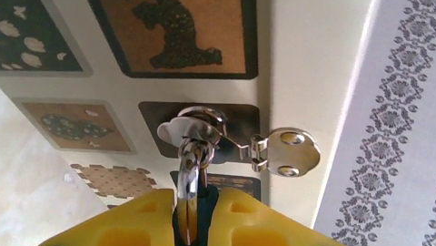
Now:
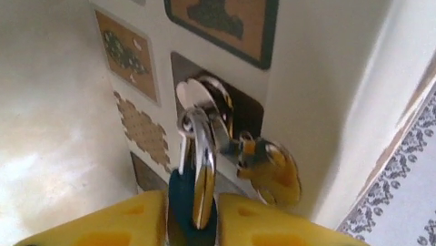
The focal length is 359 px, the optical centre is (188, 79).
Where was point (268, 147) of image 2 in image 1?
moved
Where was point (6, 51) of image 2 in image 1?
out of view
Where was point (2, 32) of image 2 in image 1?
out of view
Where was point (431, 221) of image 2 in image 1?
[374, 110]
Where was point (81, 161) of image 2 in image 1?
out of view
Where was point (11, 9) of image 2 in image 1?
out of view
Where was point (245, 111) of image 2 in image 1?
moved
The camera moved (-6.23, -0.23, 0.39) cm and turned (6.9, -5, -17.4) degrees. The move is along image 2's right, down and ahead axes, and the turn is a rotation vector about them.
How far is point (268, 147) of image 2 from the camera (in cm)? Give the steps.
In image 1: it moved, so can't triangulate
Depth ≈ 7.4 cm
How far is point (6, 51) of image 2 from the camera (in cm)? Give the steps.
In image 1: out of view, so can't triangulate
Depth ≈ 9.7 cm
